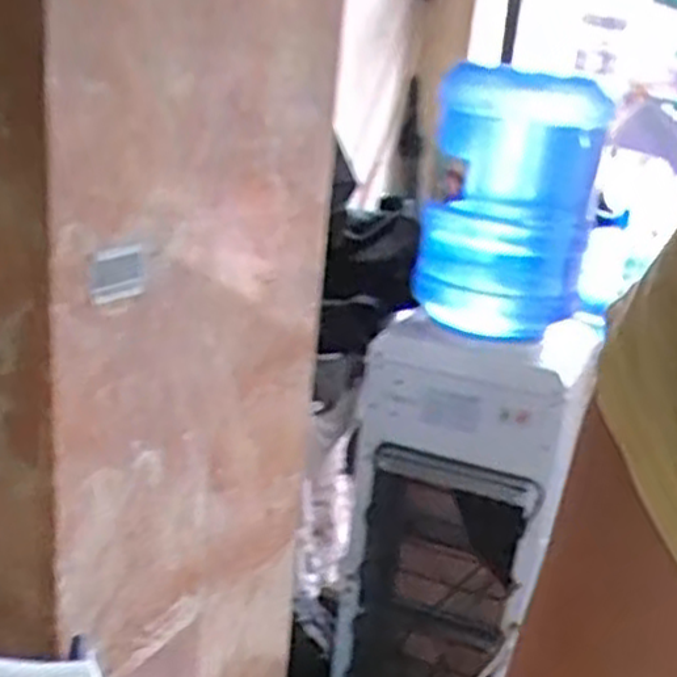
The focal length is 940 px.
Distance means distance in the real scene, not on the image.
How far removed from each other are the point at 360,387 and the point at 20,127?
2.676 feet

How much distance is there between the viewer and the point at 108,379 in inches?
28.77

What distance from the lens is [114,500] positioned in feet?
2.542

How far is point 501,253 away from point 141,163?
0.709m

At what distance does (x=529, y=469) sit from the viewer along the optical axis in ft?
4.603

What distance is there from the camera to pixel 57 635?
0.736m

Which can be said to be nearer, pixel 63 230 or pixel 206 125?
pixel 63 230

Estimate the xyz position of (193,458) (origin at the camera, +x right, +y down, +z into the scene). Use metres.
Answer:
(-0.134, 0.112, 0.864)

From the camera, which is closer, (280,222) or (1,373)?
(1,373)

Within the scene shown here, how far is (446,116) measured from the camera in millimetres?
1411

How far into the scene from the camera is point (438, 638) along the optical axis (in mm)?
1544

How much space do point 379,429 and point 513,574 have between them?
0.317 m

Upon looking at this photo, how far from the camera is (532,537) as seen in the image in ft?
4.519

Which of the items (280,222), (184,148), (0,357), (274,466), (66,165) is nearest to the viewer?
(66,165)

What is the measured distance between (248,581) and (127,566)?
0.247 m

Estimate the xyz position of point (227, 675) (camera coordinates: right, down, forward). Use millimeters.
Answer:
(-124, 376, 1025)

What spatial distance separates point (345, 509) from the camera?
1979mm

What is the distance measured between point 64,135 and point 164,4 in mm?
134

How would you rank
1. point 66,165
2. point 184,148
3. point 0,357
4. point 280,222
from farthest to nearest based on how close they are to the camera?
point 280,222
point 184,148
point 0,357
point 66,165

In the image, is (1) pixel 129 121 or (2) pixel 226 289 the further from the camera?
(2) pixel 226 289

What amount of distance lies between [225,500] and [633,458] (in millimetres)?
737

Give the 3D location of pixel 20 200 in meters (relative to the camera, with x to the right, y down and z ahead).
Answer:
(-0.224, -0.097, 0.678)

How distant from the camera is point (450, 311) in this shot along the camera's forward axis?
145.4cm
